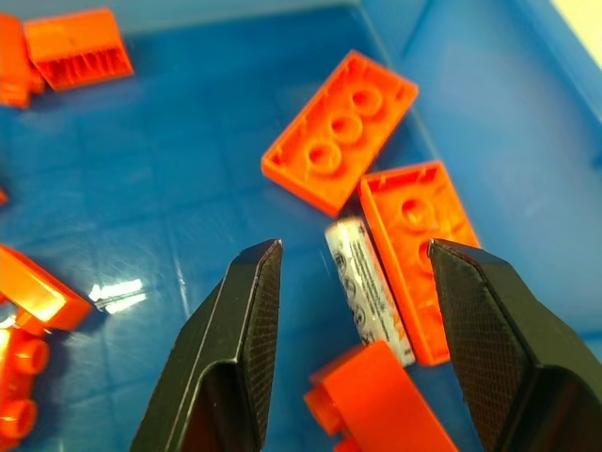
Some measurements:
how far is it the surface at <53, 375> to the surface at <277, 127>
approximately 4.6 in
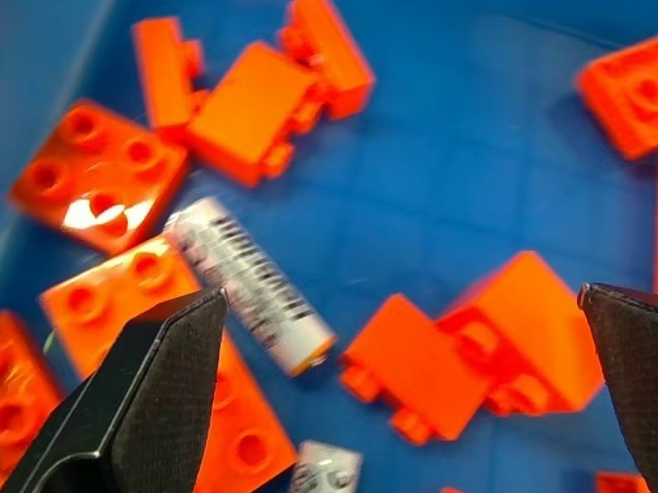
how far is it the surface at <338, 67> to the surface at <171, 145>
approximately 2.1 in
